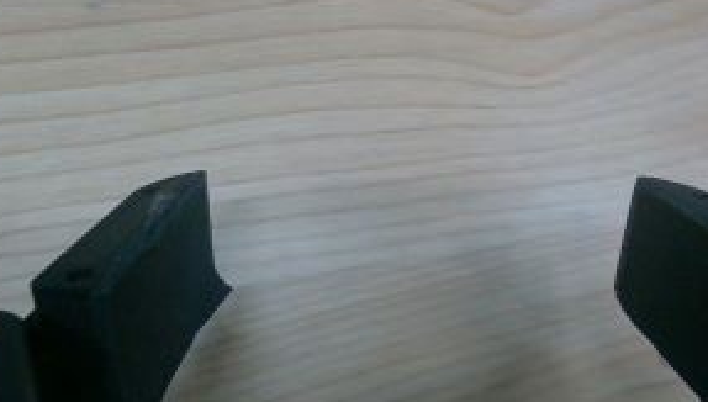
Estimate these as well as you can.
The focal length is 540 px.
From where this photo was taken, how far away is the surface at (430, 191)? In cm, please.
Roughly 12.8 cm
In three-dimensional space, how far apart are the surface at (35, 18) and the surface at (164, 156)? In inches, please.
Roughly 2.4 in
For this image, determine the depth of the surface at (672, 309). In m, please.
Roughly 0.083 m
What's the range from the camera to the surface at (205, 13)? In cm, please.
Roughly 15.2 cm
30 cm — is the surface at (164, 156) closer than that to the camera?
Yes
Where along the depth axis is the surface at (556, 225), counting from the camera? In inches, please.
Roughly 5.0 in
